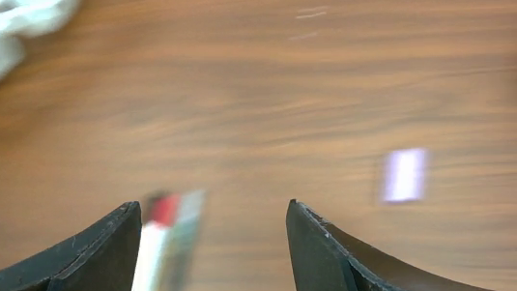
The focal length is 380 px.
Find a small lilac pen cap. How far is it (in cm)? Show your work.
Location: (406, 163)
Opposite edges: (402, 201), (407, 149)
Size in pixels = √((407 − 402)² + (201 − 149)²) = 52 px
Real size ≈ 4.2 cm
Depth = focal length × real size ÷ size in pixels = 380 × 4.2 ÷ 52 = 30.7 cm
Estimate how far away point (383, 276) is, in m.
0.079
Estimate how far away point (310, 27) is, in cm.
33.3
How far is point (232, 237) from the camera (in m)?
0.338
